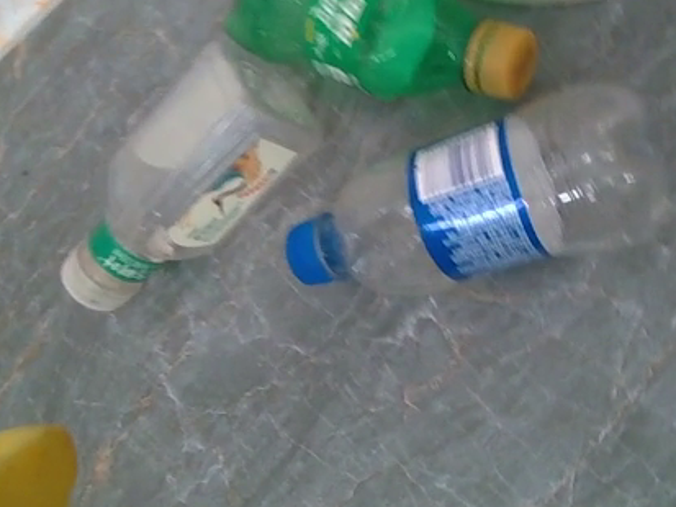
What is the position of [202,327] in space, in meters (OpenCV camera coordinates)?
(-0.073, 0.040, 0.357)

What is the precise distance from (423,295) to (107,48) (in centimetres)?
30.7

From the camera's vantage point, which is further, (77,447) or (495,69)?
(77,447)

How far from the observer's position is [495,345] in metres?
0.269

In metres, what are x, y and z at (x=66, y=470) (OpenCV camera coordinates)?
(-0.039, 0.031, 0.097)

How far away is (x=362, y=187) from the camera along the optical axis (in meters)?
0.254

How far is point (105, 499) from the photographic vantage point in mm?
369

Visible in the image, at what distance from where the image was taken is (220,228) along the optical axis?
1.109ft

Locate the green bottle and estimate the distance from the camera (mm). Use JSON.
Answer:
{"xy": [357, 23], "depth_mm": 270}

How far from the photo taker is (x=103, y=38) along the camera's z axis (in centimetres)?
46.2

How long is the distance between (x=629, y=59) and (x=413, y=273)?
0.435 feet

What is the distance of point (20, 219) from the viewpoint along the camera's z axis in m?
0.465

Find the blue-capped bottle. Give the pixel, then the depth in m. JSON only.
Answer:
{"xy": [498, 206], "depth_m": 0.221}

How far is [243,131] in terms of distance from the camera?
0.292 meters

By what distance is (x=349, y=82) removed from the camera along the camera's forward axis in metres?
0.293

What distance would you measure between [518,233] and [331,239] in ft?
0.288

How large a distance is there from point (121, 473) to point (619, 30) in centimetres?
33.9

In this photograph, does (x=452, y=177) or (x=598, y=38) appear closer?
(x=452, y=177)

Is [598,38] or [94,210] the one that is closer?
[598,38]

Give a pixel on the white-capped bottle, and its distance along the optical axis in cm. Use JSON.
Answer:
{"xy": [193, 185], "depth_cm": 30.8}
